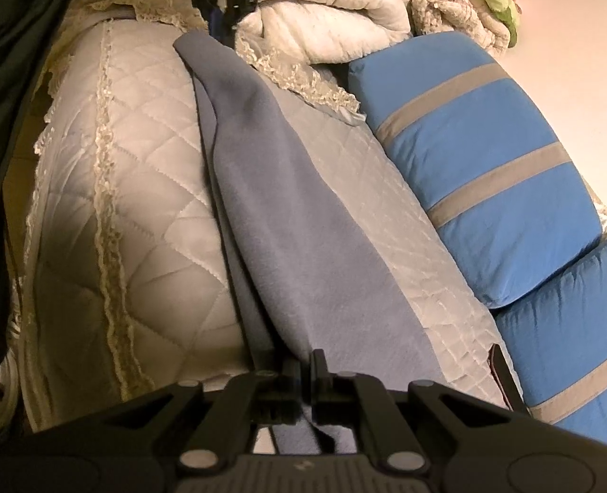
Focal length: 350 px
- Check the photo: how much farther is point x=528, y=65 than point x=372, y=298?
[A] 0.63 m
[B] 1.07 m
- A
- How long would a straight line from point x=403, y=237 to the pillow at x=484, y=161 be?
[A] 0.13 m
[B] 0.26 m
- B
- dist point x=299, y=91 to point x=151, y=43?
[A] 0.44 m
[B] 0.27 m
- B
